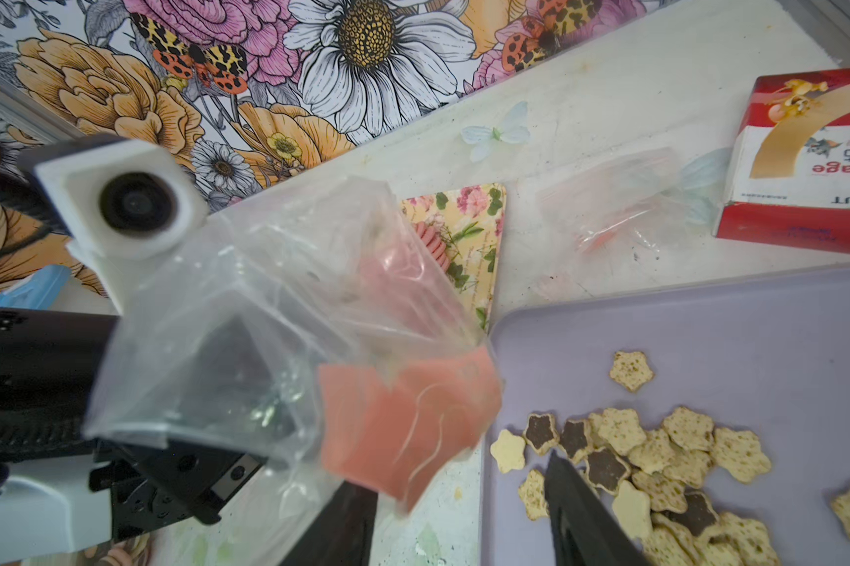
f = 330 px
which way should the gripper go, right or left, to give the purple tray at pixel (808, 357) more room? -> left
Would a rightward motion of the gripper carry it away from the red bandage box at pixel (837, 158)? -> no
Image-space vertical direction of the red bandage box at pixel (837, 158) relative to the purple tray at pixel (808, 357): up or down? -> up
